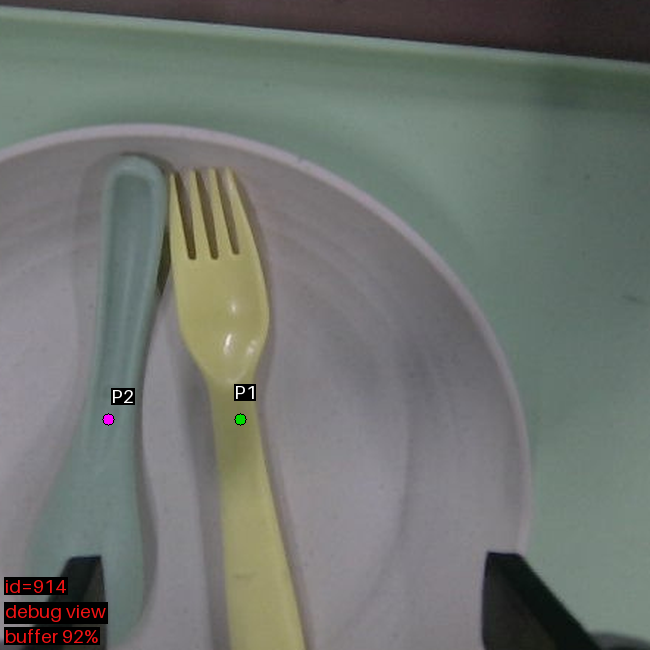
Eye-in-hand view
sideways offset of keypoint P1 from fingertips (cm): left 1.2
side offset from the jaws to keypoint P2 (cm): left 5.1
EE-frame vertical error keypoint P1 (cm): up 3.1
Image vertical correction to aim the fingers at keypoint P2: up
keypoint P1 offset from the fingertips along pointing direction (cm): 3.5
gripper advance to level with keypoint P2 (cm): 4.3
